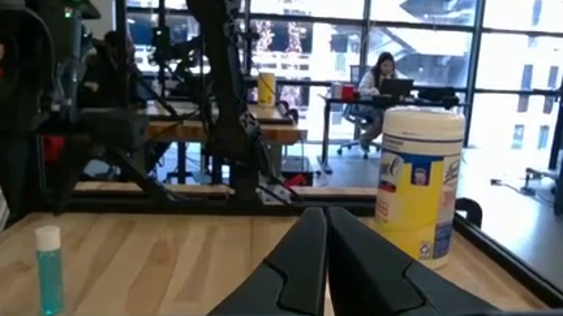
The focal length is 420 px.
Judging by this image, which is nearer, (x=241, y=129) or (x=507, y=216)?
(x=241, y=129)

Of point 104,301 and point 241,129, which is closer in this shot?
point 104,301

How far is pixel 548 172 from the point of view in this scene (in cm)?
368.1

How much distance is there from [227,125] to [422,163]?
1.041ft

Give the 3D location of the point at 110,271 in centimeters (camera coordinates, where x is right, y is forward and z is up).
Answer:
(-21.4, 53.4, -14.1)

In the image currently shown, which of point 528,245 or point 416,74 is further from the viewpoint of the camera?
point 416,74

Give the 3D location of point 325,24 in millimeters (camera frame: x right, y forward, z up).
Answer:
(473, 4562, 1448)

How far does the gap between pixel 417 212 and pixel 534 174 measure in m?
4.062

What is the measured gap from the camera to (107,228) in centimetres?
66.5

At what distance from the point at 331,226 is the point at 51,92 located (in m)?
0.362

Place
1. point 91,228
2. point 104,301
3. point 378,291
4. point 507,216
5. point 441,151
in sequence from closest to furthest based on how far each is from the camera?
point 378,291
point 104,301
point 441,151
point 91,228
point 507,216

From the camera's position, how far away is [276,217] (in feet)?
2.413

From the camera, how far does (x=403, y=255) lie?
7.8cm

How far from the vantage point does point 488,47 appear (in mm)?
4648

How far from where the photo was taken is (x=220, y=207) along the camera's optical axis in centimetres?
74.3

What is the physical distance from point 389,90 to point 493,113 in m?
1.545

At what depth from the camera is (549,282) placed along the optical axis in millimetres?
511

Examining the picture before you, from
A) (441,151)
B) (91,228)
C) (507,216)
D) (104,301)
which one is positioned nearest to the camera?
(104,301)

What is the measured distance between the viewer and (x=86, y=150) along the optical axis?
41.4cm

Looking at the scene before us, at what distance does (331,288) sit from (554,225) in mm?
3559

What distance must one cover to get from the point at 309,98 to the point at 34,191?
3.977 meters

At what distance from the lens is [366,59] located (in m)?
4.650

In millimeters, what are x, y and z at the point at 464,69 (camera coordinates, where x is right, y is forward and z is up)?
(2054, 4689, 994)
